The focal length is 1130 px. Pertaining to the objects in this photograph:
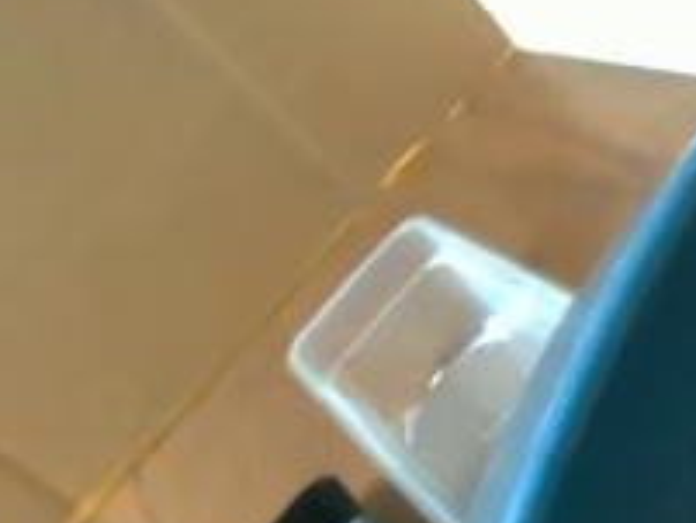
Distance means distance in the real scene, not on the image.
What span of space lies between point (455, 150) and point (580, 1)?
19.0 centimetres

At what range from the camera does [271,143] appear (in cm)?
103.7

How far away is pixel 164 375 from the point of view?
106.7 centimetres

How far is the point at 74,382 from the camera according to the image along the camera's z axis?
1044 millimetres

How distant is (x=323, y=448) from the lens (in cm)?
85.5

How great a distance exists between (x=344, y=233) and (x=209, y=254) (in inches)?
5.09

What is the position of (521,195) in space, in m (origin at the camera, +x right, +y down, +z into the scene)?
(0.140, -0.052, 0.890)

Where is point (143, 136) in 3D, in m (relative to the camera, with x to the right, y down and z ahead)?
(-0.175, -0.108, 0.998)

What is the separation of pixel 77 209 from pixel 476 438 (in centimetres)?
45.2

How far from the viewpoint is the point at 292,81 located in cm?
102.6

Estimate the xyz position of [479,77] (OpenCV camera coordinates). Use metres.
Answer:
(0.129, -0.176, 1.083)

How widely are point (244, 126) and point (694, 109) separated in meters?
0.41

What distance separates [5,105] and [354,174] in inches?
12.44

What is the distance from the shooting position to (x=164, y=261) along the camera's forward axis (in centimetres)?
103.6

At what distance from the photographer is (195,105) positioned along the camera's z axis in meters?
1.00

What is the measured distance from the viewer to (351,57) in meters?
1.04

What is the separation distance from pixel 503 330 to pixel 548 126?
0.788 feet

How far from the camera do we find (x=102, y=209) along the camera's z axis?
1.00 meters
